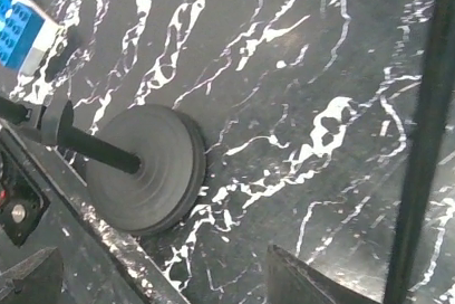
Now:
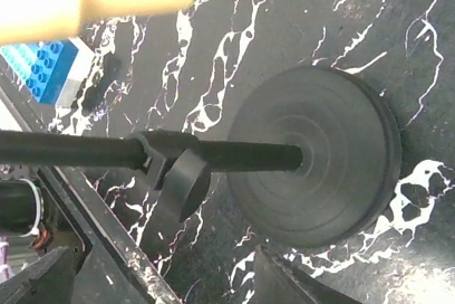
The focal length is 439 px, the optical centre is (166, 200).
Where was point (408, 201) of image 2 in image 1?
[326, 131]
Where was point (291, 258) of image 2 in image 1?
[233, 189]
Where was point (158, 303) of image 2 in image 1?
[113, 249]
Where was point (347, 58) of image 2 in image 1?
[278, 21]
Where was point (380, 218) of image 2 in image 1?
[304, 146]
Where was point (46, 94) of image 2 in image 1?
[12, 59]
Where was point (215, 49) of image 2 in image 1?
[170, 18]
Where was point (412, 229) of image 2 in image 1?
[328, 153]
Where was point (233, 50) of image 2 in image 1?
[186, 19]
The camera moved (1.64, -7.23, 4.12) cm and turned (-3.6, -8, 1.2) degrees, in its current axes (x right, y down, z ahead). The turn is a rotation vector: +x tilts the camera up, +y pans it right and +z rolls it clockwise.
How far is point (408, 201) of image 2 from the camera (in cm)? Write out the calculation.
Same point in image 1: (326, 131)
Lens distortion: small
With the camera's turn undone = (326, 131) rotated by (3.6, 8, -1.2) degrees = (400, 93)
Parallax in y = 93 - 201 = -108 px
Pixels from centre = 93 - 200 = -107 px
Depth = (focal length * move down - pixels from centre * move ahead) / parallax = (439 * (-7.23) - (-107) * 4.12) / (-108) = (-3173.97 - (-440.84)) / (-108) = -2733.13 / (-108) = 25.3 cm
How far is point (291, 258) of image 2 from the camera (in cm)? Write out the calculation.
Same point in image 1: (233, 189)
Lens distortion: small
With the camera's turn undone = (233, 189) rotated by (3.6, 8, -1.2) degrees = (297, 158)
Parallax in y = 158 - 258 = -100 px
Pixels from centre = 158 - 200 = -42 px
Depth = (focal length * move down - pixels from centre * move ahead) / parallax = (439 * (-7.23) - (-42) * 4.12) / (-100) = (-3173.97 - (-173.04)) / (-100) = -3000.93 / (-100) = 30.0 cm
